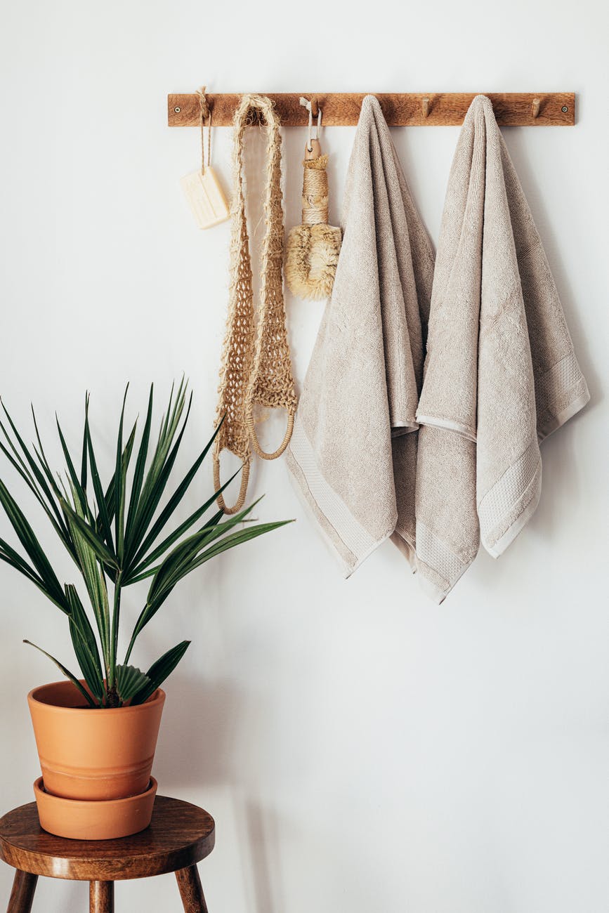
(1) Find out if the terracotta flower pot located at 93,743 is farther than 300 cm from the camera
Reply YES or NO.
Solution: NO
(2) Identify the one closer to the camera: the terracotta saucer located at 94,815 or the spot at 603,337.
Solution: terracotta saucer located at 94,815
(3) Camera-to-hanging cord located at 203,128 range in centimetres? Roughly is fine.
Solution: 192
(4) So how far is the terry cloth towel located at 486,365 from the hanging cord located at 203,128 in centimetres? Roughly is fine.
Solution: 58
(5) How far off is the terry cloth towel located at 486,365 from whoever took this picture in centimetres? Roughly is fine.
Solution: 178
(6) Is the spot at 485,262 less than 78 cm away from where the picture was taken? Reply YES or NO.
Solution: NO
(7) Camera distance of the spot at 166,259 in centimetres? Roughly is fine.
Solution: 194
